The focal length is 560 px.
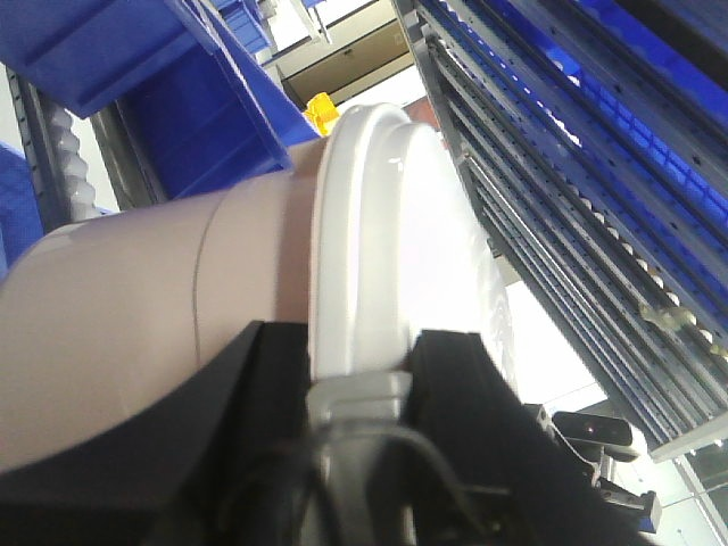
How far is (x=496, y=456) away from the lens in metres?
0.076

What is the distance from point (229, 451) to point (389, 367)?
0.033 metres

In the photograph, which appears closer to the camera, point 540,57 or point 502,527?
point 502,527

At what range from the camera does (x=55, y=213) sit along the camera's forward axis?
0.543 metres

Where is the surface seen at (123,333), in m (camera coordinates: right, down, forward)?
(-0.071, 0.027, 0.175)

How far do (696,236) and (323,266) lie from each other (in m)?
0.670

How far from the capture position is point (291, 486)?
7.7 centimetres

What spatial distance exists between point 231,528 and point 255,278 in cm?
10.0

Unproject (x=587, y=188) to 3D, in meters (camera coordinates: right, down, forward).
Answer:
(0.354, -0.088, 0.846)

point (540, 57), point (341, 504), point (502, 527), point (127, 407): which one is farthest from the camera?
point (540, 57)

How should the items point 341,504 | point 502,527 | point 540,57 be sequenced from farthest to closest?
point 540,57, point 341,504, point 502,527

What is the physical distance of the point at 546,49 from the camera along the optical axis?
31.31 inches

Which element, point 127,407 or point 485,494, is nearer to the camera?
point 485,494

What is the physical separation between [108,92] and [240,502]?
24.84 inches

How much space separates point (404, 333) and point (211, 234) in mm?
97

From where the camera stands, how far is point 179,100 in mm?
696

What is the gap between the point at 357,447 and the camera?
0.303 ft

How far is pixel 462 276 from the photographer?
17.4cm

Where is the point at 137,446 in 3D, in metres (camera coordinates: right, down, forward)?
(-0.027, 0.025, 0.072)

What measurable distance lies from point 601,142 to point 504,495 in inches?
29.36

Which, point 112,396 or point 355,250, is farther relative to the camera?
point 112,396

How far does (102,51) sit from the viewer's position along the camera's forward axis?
584 mm

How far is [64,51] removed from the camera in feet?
1.805
